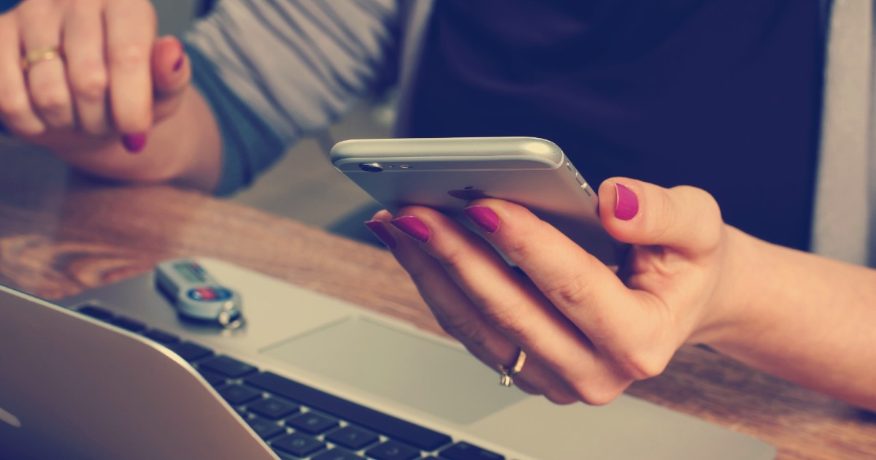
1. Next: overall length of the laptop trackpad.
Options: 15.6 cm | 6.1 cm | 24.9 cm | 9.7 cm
9.7 cm
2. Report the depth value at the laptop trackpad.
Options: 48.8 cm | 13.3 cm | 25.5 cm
48.8 cm
